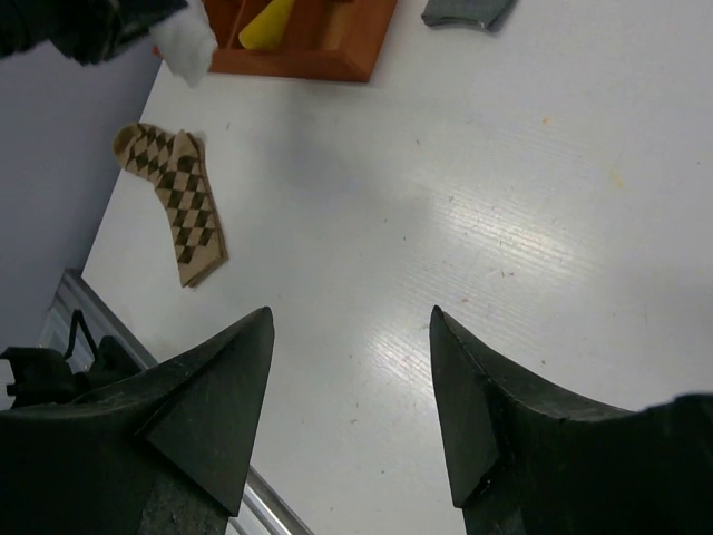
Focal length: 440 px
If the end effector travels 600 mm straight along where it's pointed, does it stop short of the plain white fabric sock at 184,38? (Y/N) N
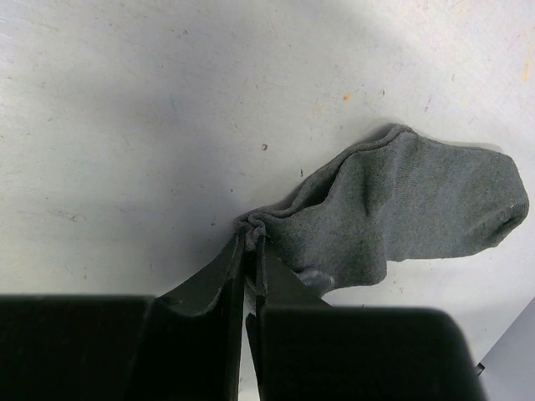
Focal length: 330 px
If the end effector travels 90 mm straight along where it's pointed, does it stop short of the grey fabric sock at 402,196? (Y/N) N
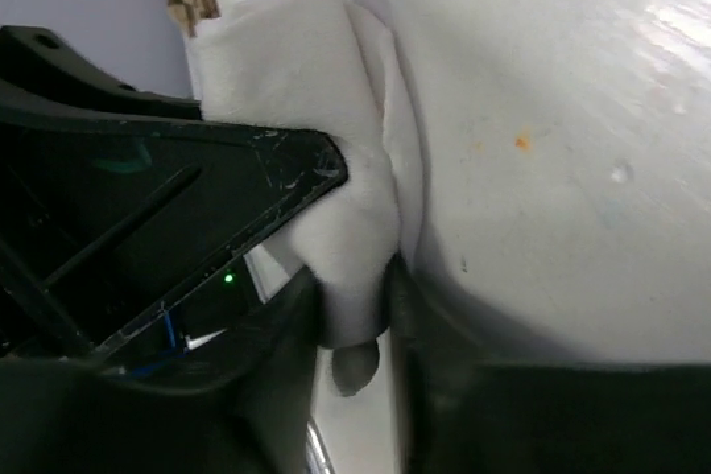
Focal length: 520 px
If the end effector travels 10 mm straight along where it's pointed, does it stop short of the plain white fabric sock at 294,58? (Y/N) Y
